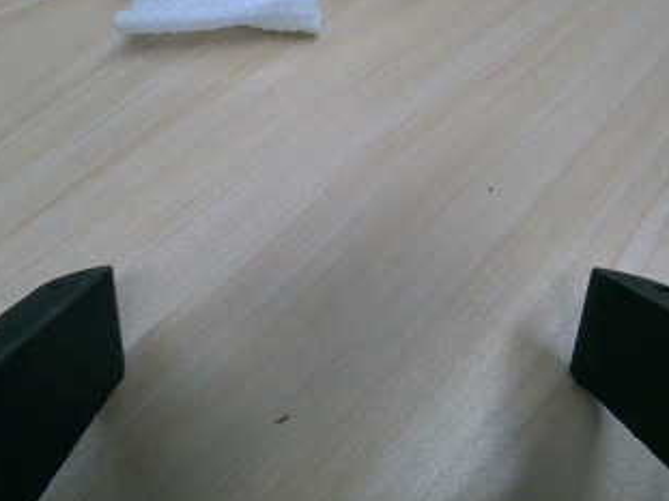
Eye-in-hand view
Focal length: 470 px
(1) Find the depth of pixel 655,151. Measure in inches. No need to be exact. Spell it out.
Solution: Five inches
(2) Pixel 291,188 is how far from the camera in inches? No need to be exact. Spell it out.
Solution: Five inches
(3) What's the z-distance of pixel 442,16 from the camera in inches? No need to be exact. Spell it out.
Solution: Six inches
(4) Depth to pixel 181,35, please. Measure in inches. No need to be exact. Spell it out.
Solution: Five inches
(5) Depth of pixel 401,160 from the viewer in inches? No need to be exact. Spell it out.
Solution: Five inches
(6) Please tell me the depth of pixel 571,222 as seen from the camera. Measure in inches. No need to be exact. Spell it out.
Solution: Five inches
